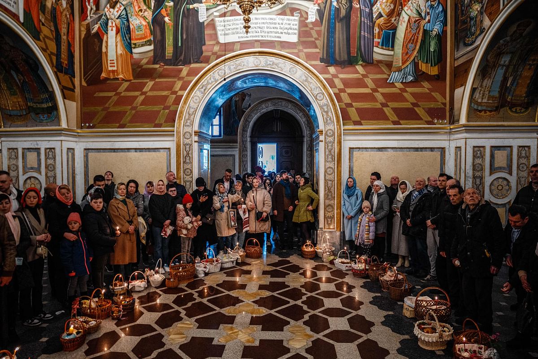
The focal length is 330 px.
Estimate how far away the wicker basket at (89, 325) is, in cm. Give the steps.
Edge pixels: (76, 317), (101, 323)
Actual size ~ 31.4 cm
Size in the image = sqrt((101 - 76)**2 + (323 - 317)**2) = 26 px
Depth = focal length * actual size / size in the image = 330 * 31.4 / 26 = 398.5 cm
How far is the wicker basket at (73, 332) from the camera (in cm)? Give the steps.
Edge pixels: (72, 318), (72, 351)
Actual size ~ 36.2 cm
Size in the image = 351 - 318 = 33 px
Depth = focal length * actual size / size in the image = 330 * 36.2 / 33 = 362.0 cm
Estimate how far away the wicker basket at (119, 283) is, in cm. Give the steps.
Edge pixels: (119, 273), (119, 294)
Actual size ~ 30.6 cm
Size in the image = 294 - 273 = 21 px
Depth = focal length * actual size / size in the image = 330 * 30.6 / 21 = 480.9 cm
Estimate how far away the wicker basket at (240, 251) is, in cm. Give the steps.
Edge pixels: (236, 243), (243, 261)
Actual size ~ 39.8 cm
Size in the image = sqrt((243 - 236)**2 + (261 - 243)**2) = 19 px
Depth = focal length * actual size / size in the image = 330 * 39.8 / 19 = 691.3 cm
